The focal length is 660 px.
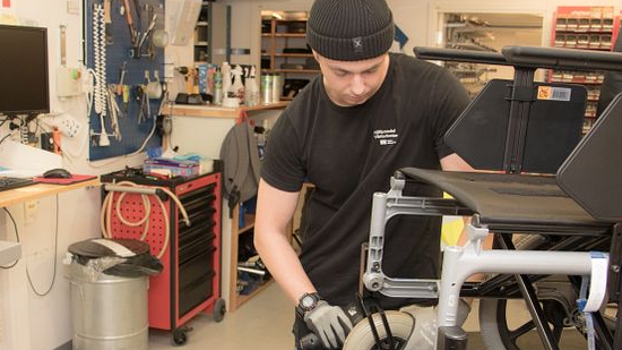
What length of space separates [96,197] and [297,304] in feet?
8.07

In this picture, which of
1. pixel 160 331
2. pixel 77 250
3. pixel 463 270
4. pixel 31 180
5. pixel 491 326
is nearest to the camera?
pixel 463 270

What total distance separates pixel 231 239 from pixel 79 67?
1.39 metres

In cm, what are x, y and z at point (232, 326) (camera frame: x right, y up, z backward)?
(-46, -89, -389)

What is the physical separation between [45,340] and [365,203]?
2.34 m

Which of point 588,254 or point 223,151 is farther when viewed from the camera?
point 223,151

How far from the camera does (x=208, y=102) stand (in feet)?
14.3

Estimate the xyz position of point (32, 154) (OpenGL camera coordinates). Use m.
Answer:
(-1.18, 0.09, -2.76)

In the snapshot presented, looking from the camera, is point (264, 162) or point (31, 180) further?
point (31, 180)

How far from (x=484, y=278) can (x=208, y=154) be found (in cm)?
288

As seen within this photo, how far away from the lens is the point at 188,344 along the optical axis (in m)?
3.59

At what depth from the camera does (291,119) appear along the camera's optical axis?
5.11 feet

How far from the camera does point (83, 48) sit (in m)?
3.27

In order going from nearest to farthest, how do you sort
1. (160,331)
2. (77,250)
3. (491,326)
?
(491,326) → (77,250) → (160,331)

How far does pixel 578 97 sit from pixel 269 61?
269 inches

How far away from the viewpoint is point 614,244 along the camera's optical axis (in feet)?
2.96

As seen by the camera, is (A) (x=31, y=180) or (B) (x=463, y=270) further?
(A) (x=31, y=180)

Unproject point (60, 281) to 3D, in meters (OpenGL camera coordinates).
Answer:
(-1.27, -0.54, -3.31)

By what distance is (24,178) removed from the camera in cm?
255

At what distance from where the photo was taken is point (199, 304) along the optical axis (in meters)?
3.81

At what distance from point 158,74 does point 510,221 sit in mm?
3403

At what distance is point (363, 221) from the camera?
155 cm

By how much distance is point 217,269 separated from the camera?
401 centimetres
